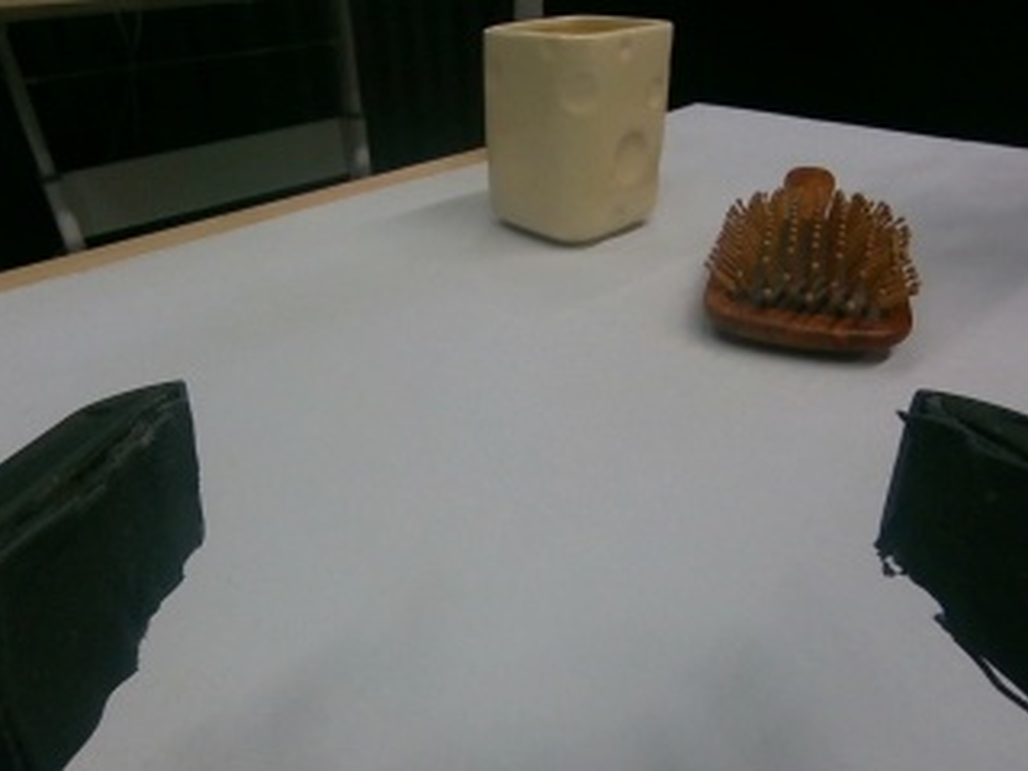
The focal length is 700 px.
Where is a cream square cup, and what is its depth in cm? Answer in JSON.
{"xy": [576, 69], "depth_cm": 34.7}
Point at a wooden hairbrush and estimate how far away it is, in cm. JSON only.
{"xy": [814, 281], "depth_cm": 28.7}
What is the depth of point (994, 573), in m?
0.075
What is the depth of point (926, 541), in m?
0.084
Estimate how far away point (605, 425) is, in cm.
25.5
